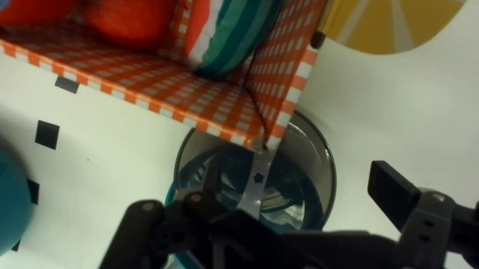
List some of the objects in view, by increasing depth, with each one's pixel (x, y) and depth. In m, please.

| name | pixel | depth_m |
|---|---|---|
| yellow lemon slice coaster | [376, 27] | 0.095 |
| orange checkered box | [252, 109] | 0.143 |
| striped ball | [221, 34] | 0.152 |
| orange ball | [141, 25] | 0.162 |
| teal bowl | [16, 206] | 0.208 |

